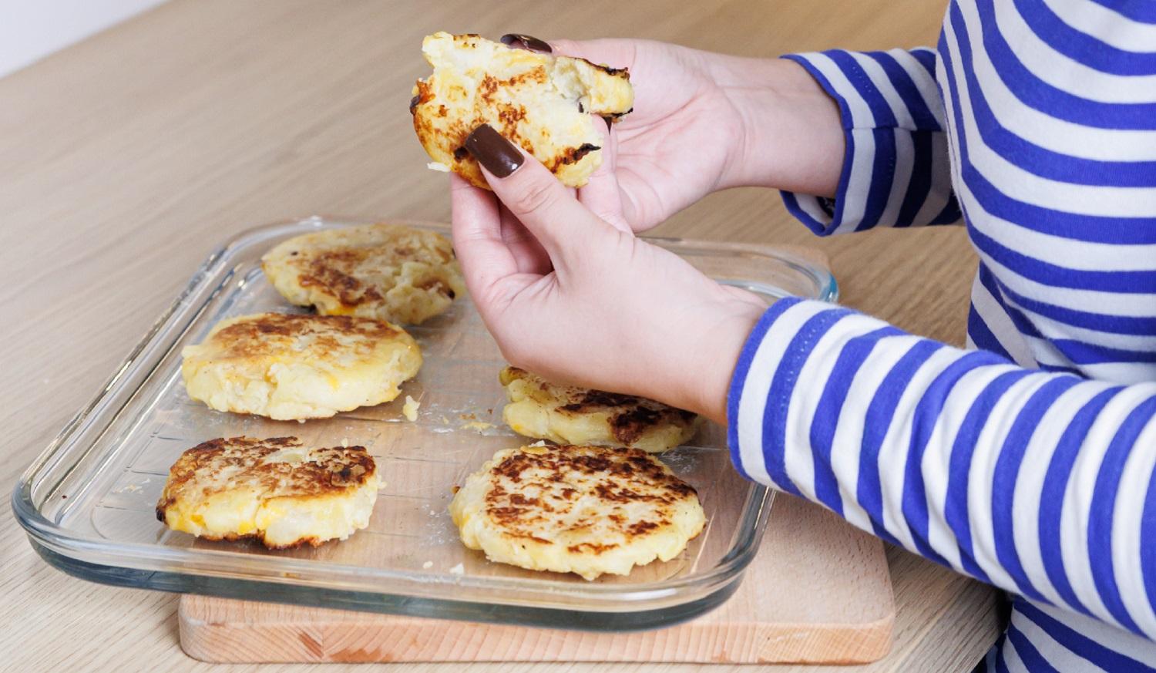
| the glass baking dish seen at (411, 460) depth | 71.5 centimeters |
